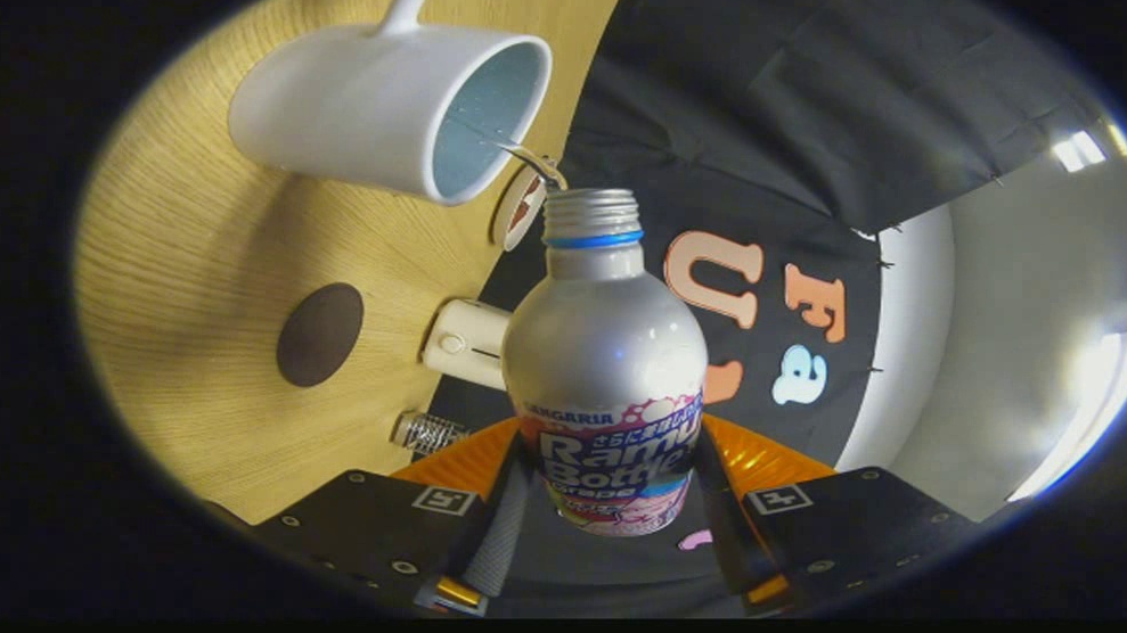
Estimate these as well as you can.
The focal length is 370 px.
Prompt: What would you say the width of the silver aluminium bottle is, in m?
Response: 0.059 m

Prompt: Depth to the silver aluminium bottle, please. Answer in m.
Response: 0.093 m

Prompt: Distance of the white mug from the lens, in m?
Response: 0.074 m

